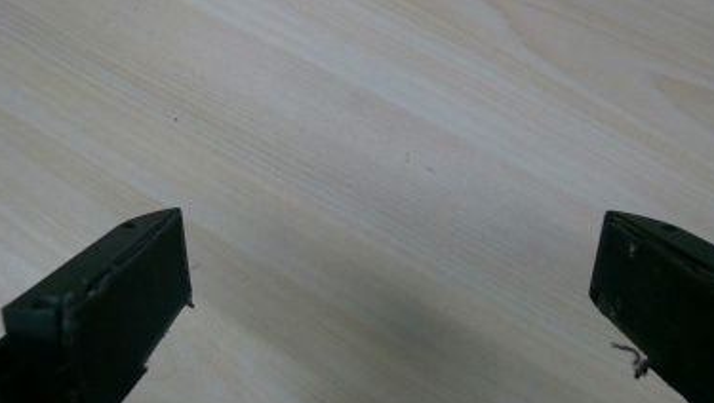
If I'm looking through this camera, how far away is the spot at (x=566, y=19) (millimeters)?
The camera is 182 millimeters from the spot at (x=566, y=19).
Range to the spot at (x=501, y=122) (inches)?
Its depth is about 6.7 inches.
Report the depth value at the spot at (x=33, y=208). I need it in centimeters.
Roughly 16.0 centimeters.
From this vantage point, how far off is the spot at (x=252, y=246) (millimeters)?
It's 157 millimeters away.
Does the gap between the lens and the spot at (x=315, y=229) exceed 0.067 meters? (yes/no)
Yes
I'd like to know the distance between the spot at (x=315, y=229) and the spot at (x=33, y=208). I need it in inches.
4.4 inches or so.
